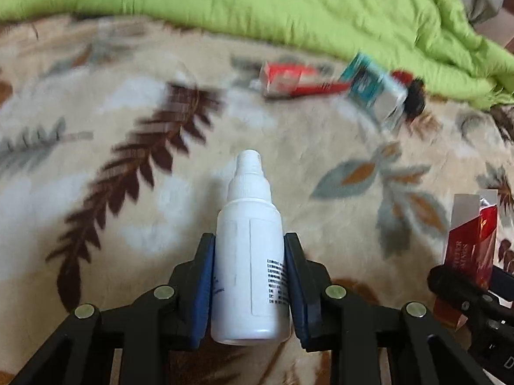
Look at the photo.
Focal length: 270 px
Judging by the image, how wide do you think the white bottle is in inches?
1.1 inches
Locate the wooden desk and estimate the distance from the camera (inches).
not found
